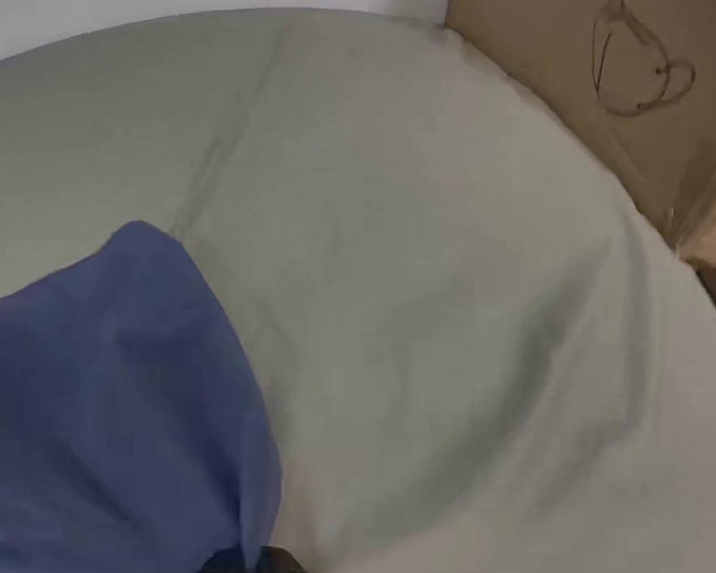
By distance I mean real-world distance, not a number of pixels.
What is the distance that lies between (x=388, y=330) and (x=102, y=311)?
0.119 metres

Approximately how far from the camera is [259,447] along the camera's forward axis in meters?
0.124

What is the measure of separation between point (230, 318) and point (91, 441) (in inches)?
2.90

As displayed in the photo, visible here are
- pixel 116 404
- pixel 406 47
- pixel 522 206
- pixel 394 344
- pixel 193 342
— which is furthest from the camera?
pixel 406 47

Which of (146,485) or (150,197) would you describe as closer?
(146,485)

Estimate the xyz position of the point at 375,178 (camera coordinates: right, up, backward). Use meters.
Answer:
(0.012, 0.065, -0.242)

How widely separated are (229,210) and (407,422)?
13.6 centimetres

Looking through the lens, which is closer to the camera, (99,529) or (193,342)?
(99,529)

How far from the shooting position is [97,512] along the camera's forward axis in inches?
3.69

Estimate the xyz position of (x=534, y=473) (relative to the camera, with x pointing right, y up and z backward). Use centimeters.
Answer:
(7.4, -6.7, -14.1)

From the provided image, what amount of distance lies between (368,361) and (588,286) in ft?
0.500

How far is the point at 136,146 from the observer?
9.47 inches

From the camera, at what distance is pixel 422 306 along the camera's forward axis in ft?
0.597

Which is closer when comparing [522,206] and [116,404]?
[116,404]

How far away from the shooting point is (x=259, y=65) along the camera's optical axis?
1.174 ft

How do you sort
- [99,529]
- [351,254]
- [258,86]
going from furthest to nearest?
[258,86]
[351,254]
[99,529]

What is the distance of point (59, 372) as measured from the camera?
0.391 ft

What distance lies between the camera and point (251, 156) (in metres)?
0.240

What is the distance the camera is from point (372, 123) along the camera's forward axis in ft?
0.961

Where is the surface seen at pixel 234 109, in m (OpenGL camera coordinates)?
(-0.083, 0.138, -0.284)

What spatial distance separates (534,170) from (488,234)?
0.118 meters

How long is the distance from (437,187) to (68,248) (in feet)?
0.696

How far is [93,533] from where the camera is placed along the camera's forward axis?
0.089 m
